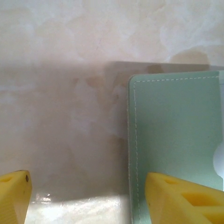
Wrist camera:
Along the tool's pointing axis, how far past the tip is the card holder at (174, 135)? 20 mm.
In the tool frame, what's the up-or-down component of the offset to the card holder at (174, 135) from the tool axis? Up: 15 mm.
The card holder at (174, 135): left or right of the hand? Right.
